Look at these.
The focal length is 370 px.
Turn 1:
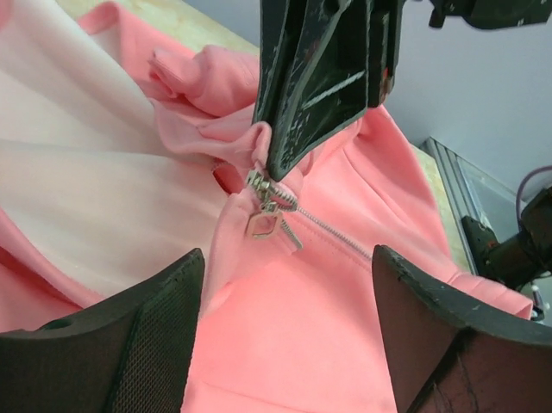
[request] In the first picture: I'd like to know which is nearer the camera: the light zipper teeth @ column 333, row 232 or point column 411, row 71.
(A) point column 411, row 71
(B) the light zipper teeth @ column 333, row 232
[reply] (B) the light zipper teeth @ column 333, row 232
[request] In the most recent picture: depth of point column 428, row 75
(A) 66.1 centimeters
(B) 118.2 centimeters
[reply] (A) 66.1 centimeters
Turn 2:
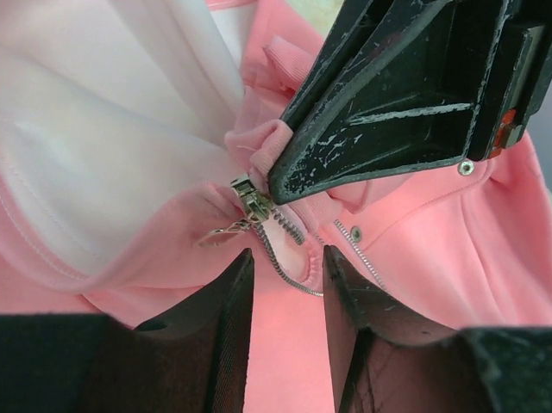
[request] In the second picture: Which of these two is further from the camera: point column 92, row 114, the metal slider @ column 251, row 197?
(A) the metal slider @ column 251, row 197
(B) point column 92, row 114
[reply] (B) point column 92, row 114
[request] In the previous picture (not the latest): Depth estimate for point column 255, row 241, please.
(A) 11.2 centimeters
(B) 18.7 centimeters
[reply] (B) 18.7 centimeters
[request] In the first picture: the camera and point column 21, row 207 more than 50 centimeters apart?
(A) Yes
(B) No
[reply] (B) No
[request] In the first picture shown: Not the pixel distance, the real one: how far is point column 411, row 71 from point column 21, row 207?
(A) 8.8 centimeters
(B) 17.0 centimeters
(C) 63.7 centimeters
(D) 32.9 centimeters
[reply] (C) 63.7 centimeters
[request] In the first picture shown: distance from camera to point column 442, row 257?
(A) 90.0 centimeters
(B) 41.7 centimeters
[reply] (B) 41.7 centimeters
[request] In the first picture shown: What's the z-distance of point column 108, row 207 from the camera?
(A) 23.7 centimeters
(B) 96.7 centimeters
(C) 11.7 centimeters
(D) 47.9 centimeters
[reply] (A) 23.7 centimeters
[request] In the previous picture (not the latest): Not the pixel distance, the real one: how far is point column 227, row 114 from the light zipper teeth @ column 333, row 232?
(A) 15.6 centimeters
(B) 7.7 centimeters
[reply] (A) 15.6 centimeters
